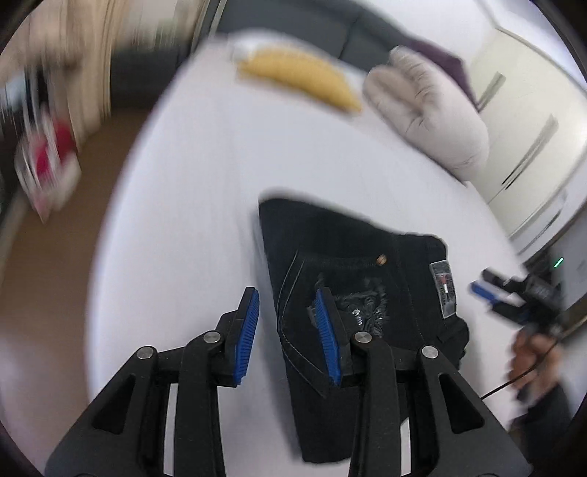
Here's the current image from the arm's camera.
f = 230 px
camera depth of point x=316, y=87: 60 cm.
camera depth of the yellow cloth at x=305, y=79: 58 cm.
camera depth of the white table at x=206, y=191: 24 cm.
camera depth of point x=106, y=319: 13 cm.
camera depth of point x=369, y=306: 20 cm.
